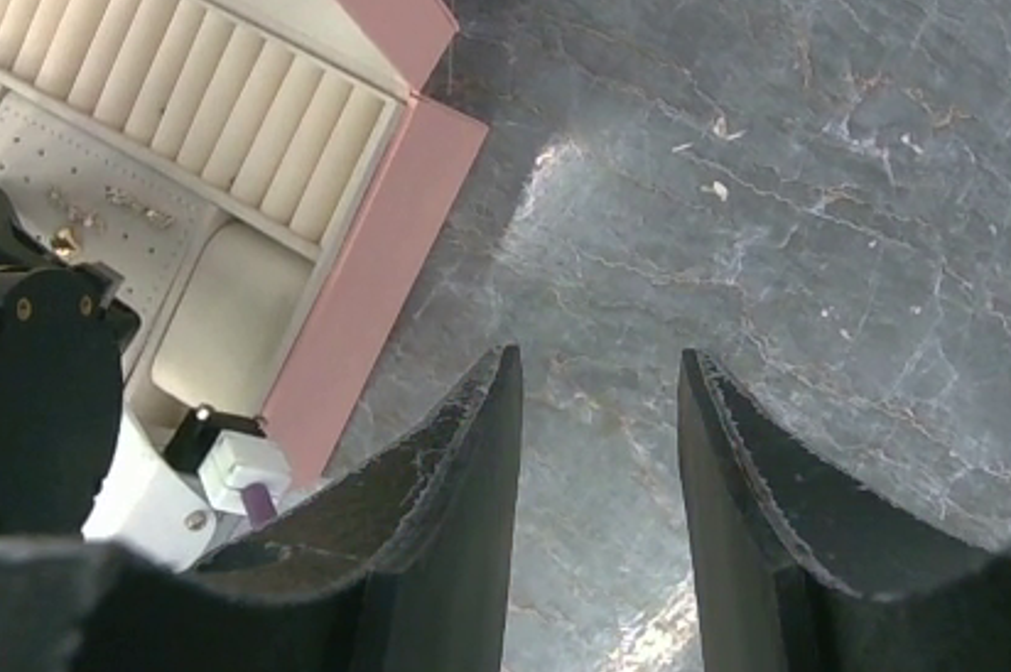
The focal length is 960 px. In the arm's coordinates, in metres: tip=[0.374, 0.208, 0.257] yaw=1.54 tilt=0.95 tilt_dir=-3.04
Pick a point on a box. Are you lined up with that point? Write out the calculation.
Box: pixel (143, 8)
Going straight down, the gripper lands at: (717, 331)
Error right in the image ≈ -0.209 m
Error up in the image ≈ 0.124 m
Image right, in the arm's axes = (cos(yaw), sin(yaw)) = (cos(1.54), sin(1.54)) = (0.031, 1.000)
Image up, in the arm's axes = (-sin(yaw), cos(yaw)) = (-1.000, 0.031)
Move = error right × image right + error up × image up = -0.209 × (0.031, 1.000) + 0.124 × (-1.000, 0.031) = (-0.130, -0.205) m
New position = tip + move = (0.374, 0.208) + (-0.130, -0.205) = (0.244, 0.003) m
Distance to move = √((-0.130)² + (-0.205)²) = 0.243 m
Lined up (within 0.02 m)? 0.243 ≥ 0.02, so no
